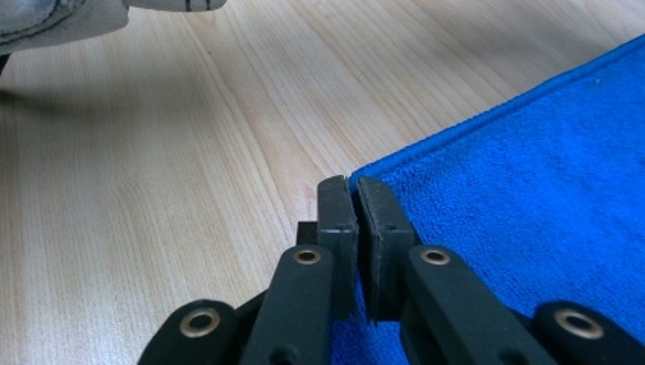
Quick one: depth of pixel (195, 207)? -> Approximately 5.8 in.
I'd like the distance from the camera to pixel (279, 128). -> Approximately 6.7 in.
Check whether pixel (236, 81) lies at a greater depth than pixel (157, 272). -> Yep.
